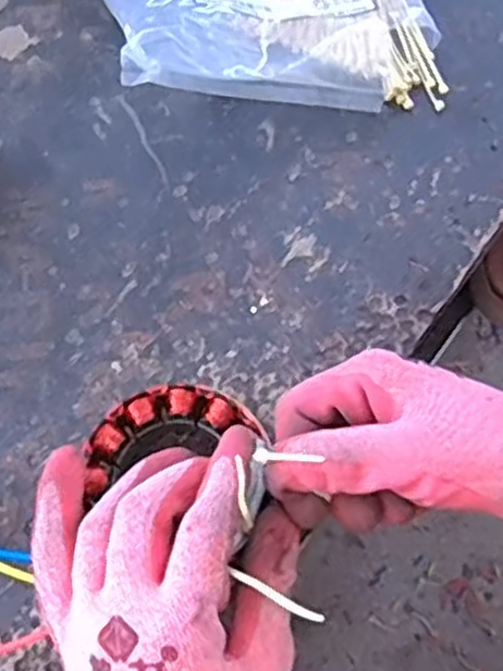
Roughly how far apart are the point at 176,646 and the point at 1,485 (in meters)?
0.14

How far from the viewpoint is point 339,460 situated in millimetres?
302

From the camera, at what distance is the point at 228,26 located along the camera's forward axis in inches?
16.65

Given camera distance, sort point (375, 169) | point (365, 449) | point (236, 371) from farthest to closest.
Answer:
point (375, 169) > point (236, 371) > point (365, 449)

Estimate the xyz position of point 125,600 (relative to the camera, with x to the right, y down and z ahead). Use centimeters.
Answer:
(-4.4, 9.0, 28.5)

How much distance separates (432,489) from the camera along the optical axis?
0.985 feet

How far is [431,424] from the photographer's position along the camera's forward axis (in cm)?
30.3

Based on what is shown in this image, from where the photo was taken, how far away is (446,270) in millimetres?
411

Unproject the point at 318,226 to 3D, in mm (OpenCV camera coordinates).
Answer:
(37, -61, 423)

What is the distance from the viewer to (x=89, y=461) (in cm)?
35.3

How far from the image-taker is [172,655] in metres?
0.27

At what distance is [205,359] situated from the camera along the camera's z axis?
0.40 m

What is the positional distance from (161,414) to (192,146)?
0.566ft

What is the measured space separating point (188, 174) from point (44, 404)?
0.15m

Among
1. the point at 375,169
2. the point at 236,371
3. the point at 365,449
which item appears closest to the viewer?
the point at 365,449

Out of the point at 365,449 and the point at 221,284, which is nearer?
the point at 365,449

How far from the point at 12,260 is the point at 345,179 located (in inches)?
7.57

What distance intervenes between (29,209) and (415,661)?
661mm

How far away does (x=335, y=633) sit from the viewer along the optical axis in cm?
87.5

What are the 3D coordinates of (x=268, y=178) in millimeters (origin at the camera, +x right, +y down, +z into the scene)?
(10, -91, 437)

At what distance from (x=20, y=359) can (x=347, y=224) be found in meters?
0.19
